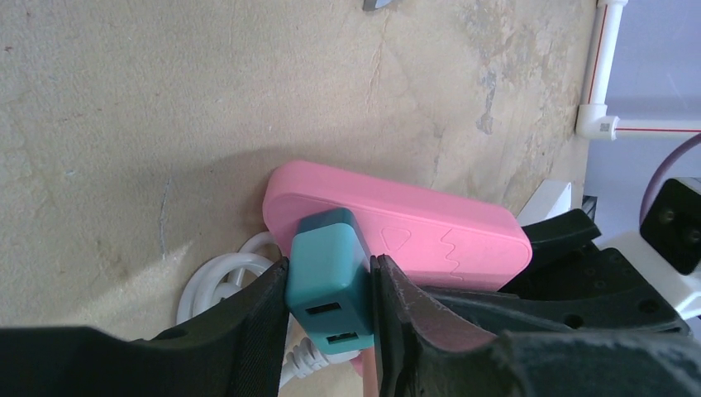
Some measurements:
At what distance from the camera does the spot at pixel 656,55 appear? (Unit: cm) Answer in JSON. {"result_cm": 52}
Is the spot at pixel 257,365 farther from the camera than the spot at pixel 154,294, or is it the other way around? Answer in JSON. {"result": "spot at pixel 154,294"}
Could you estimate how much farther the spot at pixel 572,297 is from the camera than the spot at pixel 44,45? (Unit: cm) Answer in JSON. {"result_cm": 8}
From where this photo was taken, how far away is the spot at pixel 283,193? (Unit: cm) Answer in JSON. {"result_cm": 16}
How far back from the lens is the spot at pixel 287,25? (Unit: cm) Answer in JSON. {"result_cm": 17}
